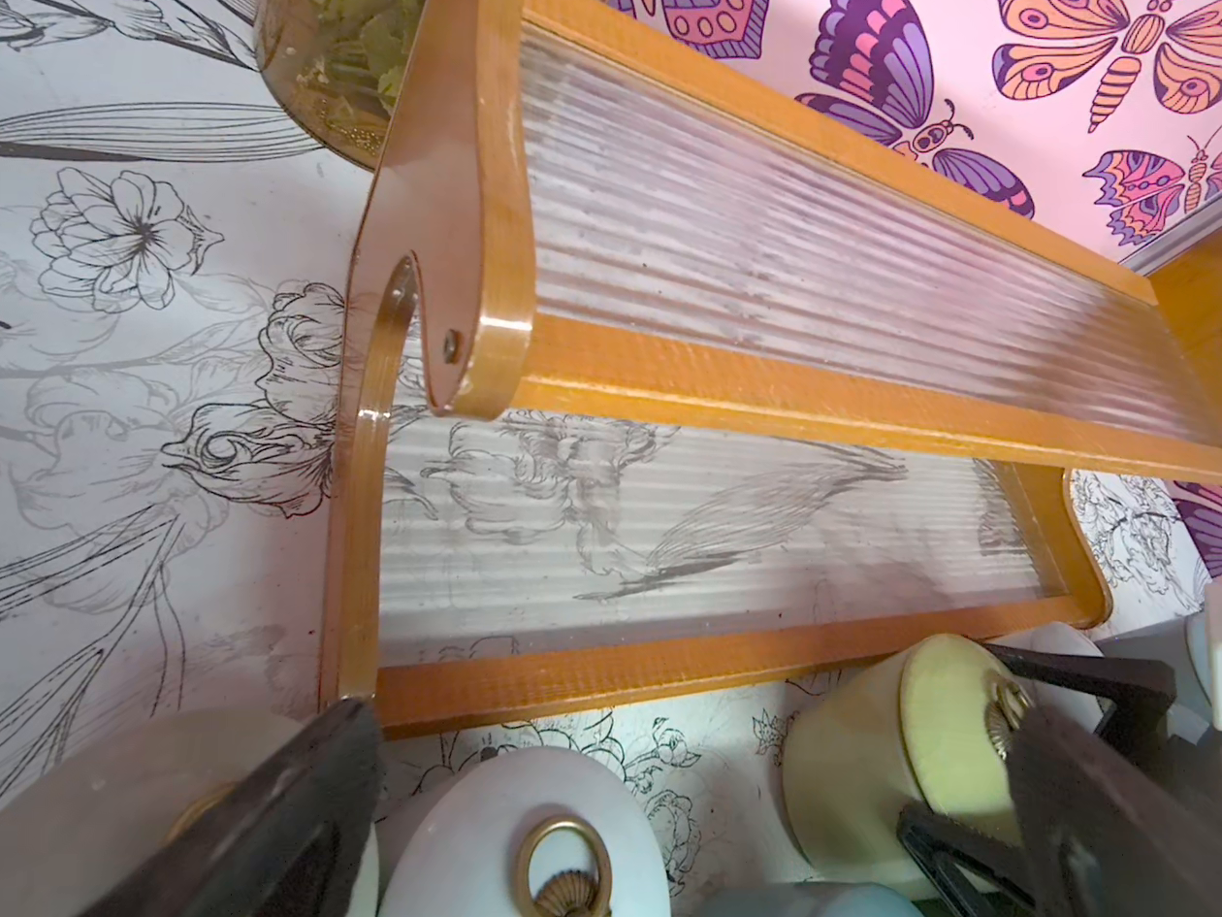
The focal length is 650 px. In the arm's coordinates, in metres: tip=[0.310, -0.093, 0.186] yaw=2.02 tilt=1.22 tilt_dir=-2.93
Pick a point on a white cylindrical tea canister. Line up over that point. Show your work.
White cylindrical tea canister: at (525, 847)
Going straight down, the gripper lands at: (490, 816)
Gap right in the picture: about 0.007 m
Gap up in the picture: about -0.006 m
Picture right, in the arm's axes = (cos(yaw), sin(yaw)) = (cos(2.02), sin(2.02)) = (-0.434, 0.901)
Picture up, in the arm's axes = (-sin(yaw), cos(yaw)) = (-0.901, -0.434)
Move = gap right * picture right + gap up * picture up = 0.007 * (-0.434, 0.901) + (-0.006) * (-0.901, -0.434) = (0.002, 0.009) m
New position = tip + move = (0.310, -0.093) + (0.002, 0.009) = (0.312, -0.084) m
Length of the move = sqrt(0.002^2 + 0.009^2) = 0.009 m
Lined up before moving (within 0.02 m)? 0.009 < 0.02, so yes
